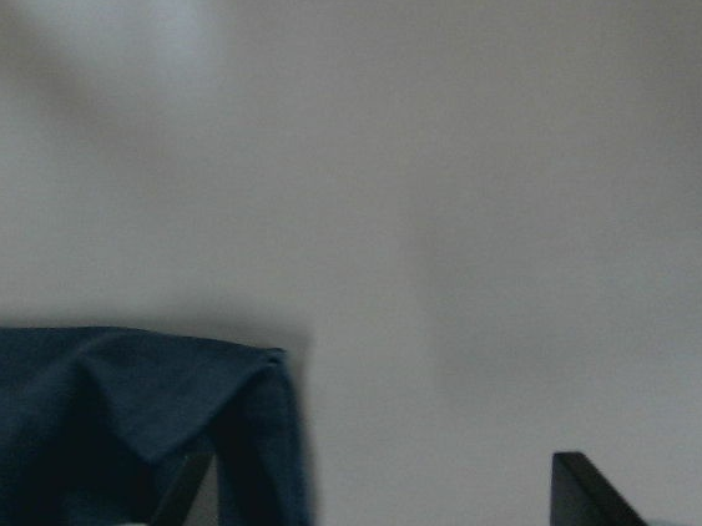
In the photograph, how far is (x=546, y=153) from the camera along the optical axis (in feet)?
1.083

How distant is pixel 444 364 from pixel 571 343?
65 millimetres

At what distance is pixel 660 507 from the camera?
0.873 feet

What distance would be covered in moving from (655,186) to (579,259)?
59 mm

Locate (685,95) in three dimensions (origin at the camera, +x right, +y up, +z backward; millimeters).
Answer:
(189, 95, -328)

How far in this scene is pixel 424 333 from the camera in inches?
12.15

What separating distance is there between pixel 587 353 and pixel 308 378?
0.471 ft

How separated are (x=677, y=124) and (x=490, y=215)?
0.115m

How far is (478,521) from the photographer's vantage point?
0.280 metres

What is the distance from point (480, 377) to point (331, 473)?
0.298 ft

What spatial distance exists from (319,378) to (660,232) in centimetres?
19.5

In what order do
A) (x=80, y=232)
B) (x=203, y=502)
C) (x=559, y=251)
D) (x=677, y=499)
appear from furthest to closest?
(x=80, y=232) → (x=559, y=251) → (x=677, y=499) → (x=203, y=502)

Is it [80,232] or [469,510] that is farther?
[80,232]

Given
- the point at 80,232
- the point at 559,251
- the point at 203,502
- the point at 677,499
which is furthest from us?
the point at 80,232

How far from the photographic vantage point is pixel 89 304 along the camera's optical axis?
0.339 meters

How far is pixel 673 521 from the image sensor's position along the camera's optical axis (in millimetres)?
263

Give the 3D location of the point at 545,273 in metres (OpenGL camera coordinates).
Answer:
(0.103, -0.006, -0.308)

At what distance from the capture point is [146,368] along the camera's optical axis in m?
0.300

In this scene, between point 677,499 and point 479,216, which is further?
point 479,216

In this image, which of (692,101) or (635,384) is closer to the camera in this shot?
(635,384)

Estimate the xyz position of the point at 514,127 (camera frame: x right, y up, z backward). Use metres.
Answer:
(0.096, 0.079, -0.339)

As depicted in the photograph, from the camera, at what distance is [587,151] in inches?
12.85

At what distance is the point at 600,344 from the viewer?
0.293m
